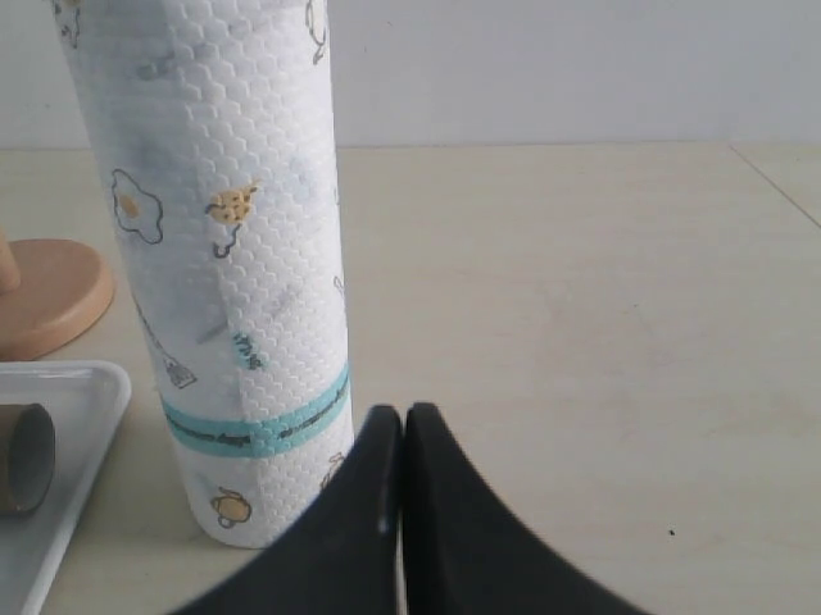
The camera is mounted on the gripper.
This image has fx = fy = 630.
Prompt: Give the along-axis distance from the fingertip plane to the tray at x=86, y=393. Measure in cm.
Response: 22.3

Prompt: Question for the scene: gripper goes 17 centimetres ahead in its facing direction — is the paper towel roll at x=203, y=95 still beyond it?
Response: no

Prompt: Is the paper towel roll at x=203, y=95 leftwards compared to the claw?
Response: yes

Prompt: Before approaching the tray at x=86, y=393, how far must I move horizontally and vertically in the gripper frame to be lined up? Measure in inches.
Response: 7.2 to the left and 4.7 down

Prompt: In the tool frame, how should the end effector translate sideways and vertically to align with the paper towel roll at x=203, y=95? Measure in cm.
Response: 5.6 to the left and 5.8 up

